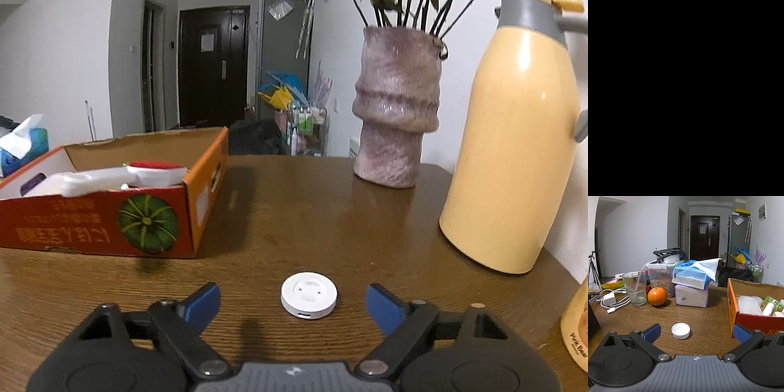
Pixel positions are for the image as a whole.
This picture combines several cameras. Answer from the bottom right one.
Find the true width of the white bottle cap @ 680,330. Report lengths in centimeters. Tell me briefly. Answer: Roughly 4.1 centimeters.
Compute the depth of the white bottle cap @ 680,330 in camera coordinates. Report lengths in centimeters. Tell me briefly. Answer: Looks like 23.6 centimeters.
